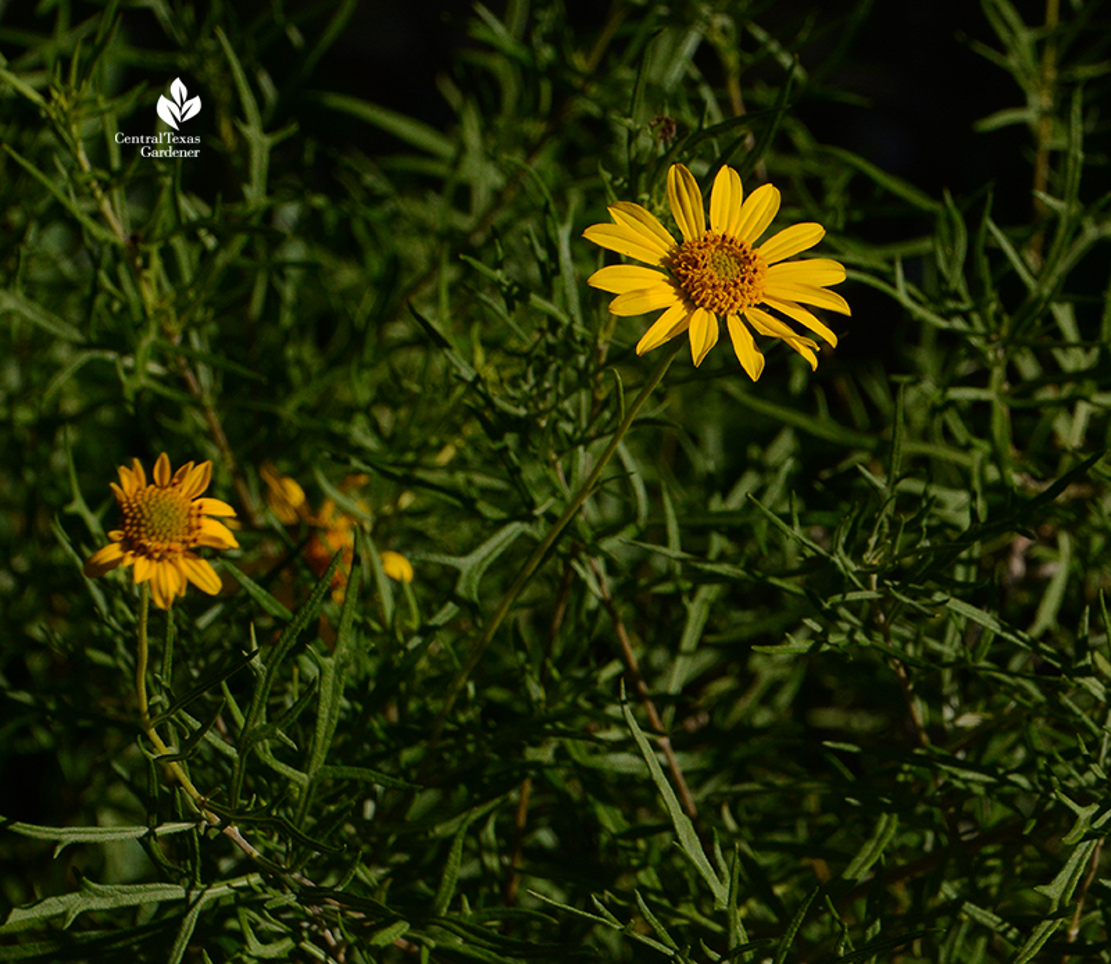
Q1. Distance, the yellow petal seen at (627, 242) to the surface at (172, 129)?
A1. Best guess: 157 mm.

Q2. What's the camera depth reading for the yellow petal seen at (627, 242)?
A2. About 255 mm from the camera.

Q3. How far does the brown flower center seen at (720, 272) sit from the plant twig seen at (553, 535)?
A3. Somewhere around 52 mm.

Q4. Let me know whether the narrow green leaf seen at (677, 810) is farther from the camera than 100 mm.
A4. Yes.

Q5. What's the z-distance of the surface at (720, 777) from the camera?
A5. Approximately 334 mm.

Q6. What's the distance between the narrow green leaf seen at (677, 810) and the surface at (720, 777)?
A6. roughly 87 mm

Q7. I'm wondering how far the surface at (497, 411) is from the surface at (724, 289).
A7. About 59 mm.

